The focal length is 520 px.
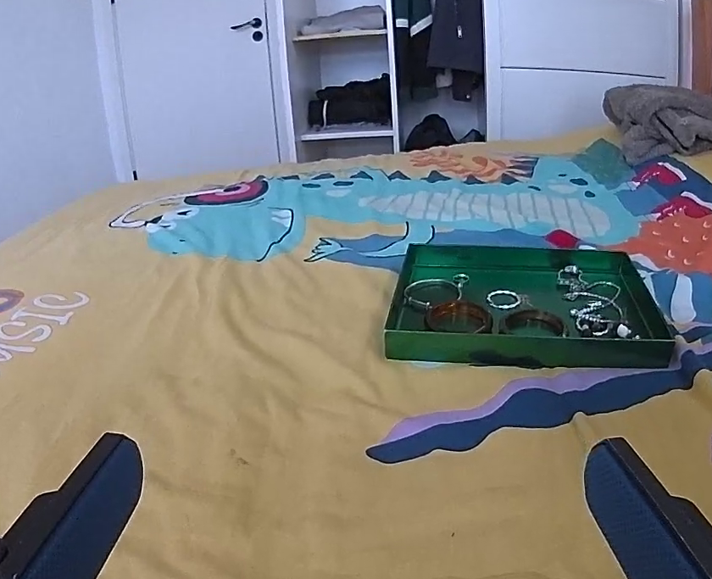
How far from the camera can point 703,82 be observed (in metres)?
1.27

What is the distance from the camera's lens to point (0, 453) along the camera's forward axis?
0.38 m

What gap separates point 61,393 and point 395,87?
1586mm

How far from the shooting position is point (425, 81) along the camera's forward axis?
5.905ft

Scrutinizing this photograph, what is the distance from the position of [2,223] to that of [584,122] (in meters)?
2.28

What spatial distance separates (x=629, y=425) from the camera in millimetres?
397

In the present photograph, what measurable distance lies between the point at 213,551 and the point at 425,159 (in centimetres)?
111.1

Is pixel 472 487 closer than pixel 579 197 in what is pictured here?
Yes

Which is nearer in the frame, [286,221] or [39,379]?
[39,379]

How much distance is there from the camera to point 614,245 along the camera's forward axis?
0.71 metres

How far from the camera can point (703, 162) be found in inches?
32.68

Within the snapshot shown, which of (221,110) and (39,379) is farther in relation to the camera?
(221,110)

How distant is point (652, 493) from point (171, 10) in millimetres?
2670

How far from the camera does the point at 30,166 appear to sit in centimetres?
191.7

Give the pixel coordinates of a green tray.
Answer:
(522, 349)

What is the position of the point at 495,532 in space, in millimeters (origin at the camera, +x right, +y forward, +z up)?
(95, 323, -168)

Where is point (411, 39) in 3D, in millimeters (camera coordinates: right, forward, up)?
(196, 1702, 890)

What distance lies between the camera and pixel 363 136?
1.87 metres

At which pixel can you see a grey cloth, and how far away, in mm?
[666,123], 905 mm
